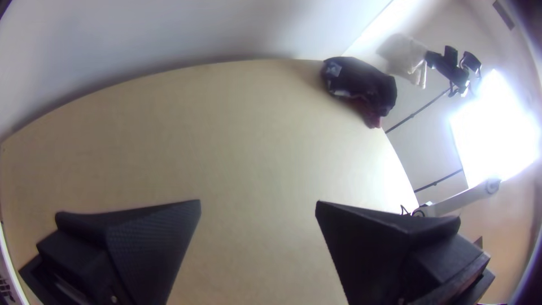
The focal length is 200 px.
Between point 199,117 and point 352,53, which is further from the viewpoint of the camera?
point 352,53

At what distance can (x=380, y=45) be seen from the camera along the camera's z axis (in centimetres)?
103.8

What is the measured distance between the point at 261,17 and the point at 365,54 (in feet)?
3.287

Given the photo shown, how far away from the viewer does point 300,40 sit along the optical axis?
2.302 ft

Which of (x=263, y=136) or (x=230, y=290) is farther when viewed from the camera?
(x=263, y=136)

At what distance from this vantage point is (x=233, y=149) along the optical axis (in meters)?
0.374

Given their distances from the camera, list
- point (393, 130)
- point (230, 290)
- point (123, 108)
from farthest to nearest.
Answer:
point (393, 130)
point (123, 108)
point (230, 290)

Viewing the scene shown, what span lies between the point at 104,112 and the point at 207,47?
0.369m

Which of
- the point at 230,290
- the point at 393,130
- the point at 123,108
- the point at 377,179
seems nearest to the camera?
the point at 230,290

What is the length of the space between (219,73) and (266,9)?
27.6 cm

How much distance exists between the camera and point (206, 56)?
1.815 feet

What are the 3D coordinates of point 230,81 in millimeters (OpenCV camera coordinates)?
(-65, -183, 446)

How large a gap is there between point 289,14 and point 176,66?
413 millimetres

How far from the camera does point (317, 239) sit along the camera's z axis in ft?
1.200

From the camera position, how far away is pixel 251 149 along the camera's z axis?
39.1cm

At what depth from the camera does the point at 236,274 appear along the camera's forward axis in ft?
0.917

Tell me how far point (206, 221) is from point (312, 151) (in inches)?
11.49

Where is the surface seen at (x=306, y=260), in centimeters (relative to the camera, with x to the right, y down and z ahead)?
(9.8, 20.5, 33.7)

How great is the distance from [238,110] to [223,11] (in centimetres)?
29.8

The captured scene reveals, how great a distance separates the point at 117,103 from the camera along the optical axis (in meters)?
0.307

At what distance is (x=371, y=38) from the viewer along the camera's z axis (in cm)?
90.9

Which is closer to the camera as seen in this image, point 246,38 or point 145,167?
point 145,167

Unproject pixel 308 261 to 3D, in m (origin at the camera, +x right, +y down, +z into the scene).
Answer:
(0.102, 0.208, 0.337)
